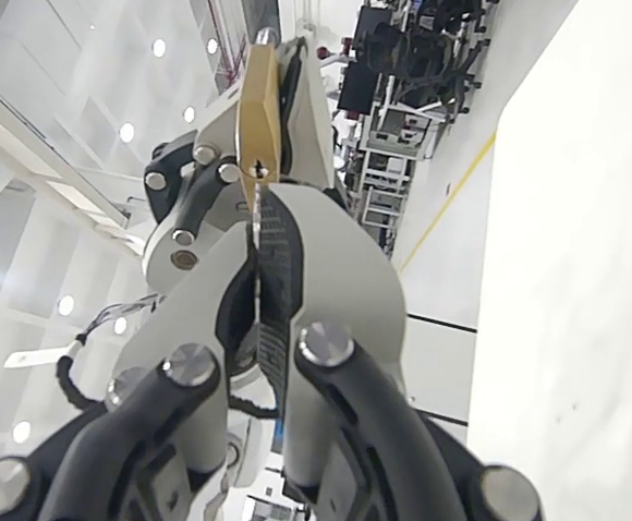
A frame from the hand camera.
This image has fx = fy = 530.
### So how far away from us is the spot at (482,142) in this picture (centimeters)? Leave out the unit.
386

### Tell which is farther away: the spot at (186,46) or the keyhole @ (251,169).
spot at (186,46)

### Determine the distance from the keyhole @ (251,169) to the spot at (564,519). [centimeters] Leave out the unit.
32

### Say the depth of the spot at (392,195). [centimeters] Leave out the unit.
629

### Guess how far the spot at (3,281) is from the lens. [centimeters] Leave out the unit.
395

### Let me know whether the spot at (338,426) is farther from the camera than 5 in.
no

